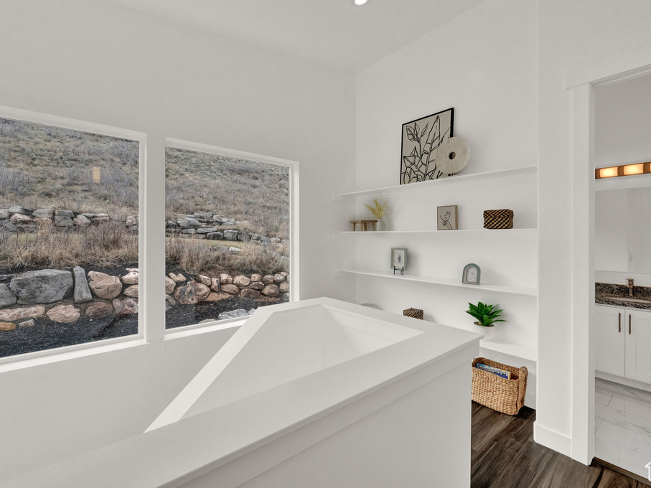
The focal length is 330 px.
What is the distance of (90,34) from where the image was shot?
211 centimetres

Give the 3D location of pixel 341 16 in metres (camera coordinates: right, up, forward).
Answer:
(0.12, 1.76, 2.57)

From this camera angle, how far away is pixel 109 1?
218cm

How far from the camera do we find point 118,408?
2189mm

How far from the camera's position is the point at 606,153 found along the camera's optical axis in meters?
3.12

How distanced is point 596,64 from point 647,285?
6.86 ft

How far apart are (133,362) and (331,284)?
6.15ft

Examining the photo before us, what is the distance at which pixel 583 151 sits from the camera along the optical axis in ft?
6.28

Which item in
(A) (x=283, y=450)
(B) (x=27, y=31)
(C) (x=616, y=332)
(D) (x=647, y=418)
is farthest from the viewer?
(C) (x=616, y=332)

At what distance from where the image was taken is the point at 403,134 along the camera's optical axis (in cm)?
318

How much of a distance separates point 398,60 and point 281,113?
1233 millimetres

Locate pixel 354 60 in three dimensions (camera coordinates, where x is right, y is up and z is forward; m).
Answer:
(0.28, 1.82, 3.31)

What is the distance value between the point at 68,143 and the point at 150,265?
0.98m

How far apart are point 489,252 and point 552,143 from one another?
91cm

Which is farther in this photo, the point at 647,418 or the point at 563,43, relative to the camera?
the point at 647,418

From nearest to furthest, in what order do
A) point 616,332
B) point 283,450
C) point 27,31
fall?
point 283,450, point 27,31, point 616,332

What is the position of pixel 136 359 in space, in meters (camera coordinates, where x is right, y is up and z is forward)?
(-1.34, -0.81, 2.27)

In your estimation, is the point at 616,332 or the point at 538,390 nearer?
the point at 538,390

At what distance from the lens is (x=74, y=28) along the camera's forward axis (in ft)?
6.75

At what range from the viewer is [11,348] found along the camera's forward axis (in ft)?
6.44

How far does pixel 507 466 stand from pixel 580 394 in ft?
1.88

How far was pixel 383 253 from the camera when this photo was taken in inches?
134

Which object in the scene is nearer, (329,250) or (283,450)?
(283,450)
